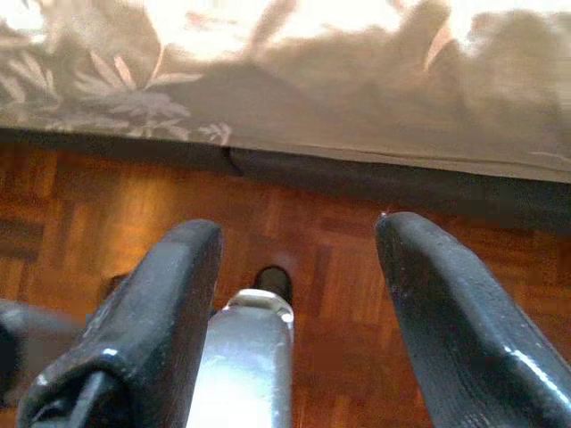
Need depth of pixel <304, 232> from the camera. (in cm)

69.6

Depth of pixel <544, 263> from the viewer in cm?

67.3

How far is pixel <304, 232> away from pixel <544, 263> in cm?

46.4

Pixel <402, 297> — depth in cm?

8.6

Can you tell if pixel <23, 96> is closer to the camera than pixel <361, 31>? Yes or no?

No

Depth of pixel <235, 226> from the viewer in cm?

70.2

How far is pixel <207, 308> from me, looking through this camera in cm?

8.5

